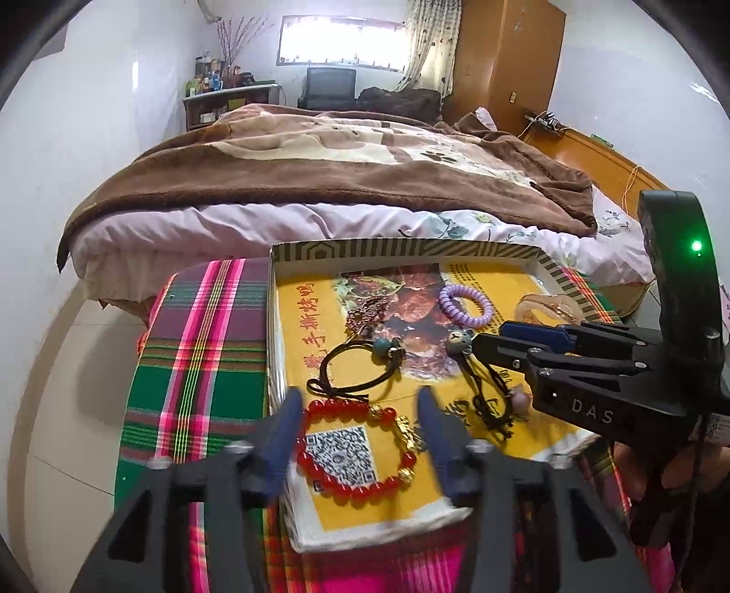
The spot at (421, 318) sits 235 millimeters from the camera.
The spot at (220, 279) appears at a camera distance of 246 millimeters.
Looking through the camera, the spot at (269, 462) is about 76 millimeters away.
The spot at (423, 222) sits 472 millimeters from the camera.
From the lens, the spot at (138, 255) is about 375 millimeters away.
As for the spot at (159, 356) and the spot at (420, 115), the farther away is the spot at (420, 115).
